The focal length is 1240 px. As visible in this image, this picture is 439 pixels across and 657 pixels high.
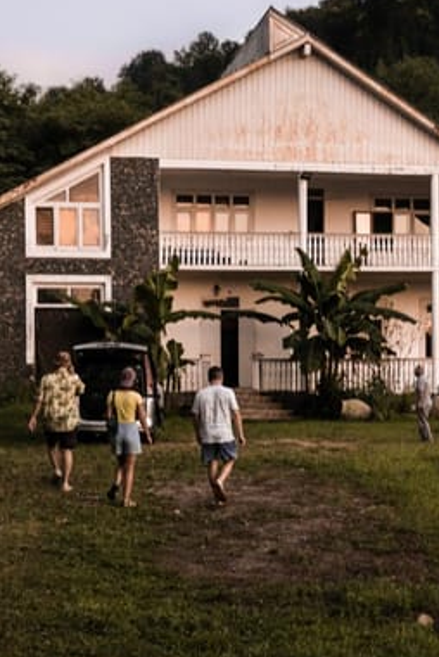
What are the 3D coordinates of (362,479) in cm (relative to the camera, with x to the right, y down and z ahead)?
(180, 191, 1584)

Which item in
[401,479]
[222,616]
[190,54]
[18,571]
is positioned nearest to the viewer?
[222,616]

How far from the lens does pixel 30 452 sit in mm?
21302

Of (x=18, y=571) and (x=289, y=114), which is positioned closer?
(x=18, y=571)

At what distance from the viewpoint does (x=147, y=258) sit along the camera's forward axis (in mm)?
31134

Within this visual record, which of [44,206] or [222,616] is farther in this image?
[44,206]

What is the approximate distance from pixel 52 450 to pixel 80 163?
1558 cm

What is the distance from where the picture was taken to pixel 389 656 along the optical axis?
7349 millimetres

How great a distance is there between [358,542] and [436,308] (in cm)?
2145

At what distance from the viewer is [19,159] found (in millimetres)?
43502

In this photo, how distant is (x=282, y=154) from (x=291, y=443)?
11.6 metres

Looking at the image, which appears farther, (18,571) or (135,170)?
(135,170)

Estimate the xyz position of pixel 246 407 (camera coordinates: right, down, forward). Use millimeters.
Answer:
(638, 1859, 29665)

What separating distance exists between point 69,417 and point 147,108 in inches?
1700

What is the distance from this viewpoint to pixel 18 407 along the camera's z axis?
28.8 metres

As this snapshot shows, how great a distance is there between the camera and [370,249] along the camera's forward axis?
32.5 meters

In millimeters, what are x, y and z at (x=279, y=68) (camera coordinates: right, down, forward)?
(1553, -6772, 31933)

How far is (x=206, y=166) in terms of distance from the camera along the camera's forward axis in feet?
102

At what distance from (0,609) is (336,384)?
20.2 metres

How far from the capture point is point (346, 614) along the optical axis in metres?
8.48

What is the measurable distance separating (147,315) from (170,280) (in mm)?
935

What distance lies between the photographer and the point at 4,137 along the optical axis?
41.0m

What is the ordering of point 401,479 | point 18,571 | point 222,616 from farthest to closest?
point 401,479
point 18,571
point 222,616
